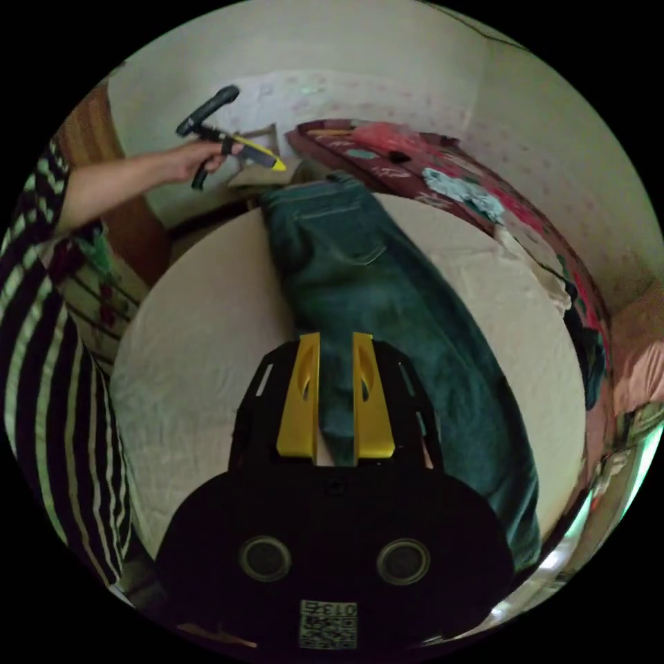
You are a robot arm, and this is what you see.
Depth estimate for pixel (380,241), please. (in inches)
Estimated at 11.6in.
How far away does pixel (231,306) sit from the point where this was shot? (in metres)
I'd estimate 0.267m.
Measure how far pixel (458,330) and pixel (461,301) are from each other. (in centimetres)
Roughly 5.0cm.
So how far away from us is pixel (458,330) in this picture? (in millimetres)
It's roughly 252mm from the lens.
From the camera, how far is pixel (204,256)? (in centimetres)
I'd say 30.9cm.
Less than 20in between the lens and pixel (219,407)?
Yes.
